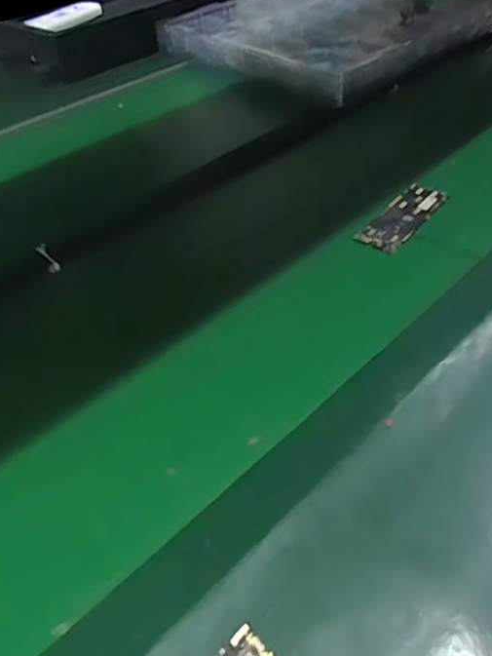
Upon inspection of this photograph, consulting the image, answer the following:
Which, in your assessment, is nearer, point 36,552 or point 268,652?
point 268,652

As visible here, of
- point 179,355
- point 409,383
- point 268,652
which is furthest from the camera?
point 179,355

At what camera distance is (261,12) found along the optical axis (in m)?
1.016

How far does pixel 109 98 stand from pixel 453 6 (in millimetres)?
570

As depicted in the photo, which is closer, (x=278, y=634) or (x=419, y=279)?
(x=278, y=634)

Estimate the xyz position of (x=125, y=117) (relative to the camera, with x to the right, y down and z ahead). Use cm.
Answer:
(-18.4, -32.1, 88.0)

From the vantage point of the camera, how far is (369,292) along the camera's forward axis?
493 millimetres

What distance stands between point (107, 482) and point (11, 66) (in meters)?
0.805

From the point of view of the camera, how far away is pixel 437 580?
1.039 feet

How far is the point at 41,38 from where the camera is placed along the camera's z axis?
0.885 meters

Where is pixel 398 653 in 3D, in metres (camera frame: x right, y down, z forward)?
(0.076, 0.161, 0.294)

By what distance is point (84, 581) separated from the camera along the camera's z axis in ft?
1.541

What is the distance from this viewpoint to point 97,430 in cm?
50.1

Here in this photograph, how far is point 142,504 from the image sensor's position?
49.4 centimetres

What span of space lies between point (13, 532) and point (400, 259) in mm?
392

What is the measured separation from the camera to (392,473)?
1.216 feet

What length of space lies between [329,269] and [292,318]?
0.056 meters

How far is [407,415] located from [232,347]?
176mm

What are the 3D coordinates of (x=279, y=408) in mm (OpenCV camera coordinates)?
(29, 69, 502)

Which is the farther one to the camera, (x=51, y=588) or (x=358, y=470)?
(x=51, y=588)

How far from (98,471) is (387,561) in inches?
10.20

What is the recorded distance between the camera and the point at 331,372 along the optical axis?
49.3 centimetres

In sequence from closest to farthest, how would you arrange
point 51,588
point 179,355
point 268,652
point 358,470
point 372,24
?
point 268,652
point 358,470
point 51,588
point 179,355
point 372,24
